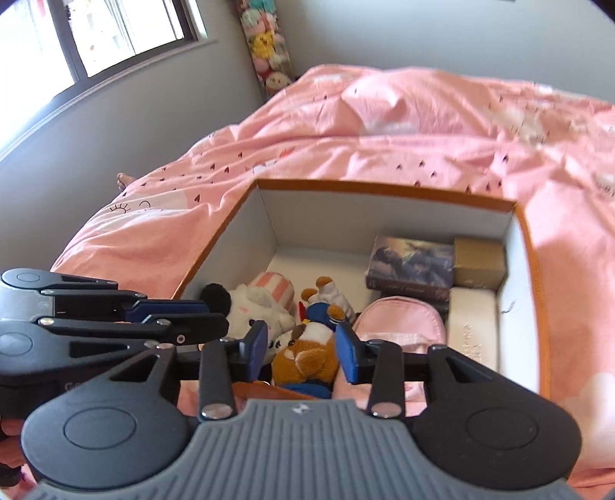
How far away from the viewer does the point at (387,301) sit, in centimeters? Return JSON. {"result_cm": 26.4}
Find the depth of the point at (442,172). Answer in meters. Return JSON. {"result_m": 0.384}
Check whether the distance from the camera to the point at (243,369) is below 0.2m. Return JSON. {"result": true}
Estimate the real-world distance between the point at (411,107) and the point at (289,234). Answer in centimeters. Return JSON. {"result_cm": 39.7}
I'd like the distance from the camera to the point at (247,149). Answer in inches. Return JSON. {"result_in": 24.5}
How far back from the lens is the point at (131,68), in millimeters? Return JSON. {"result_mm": 1065}
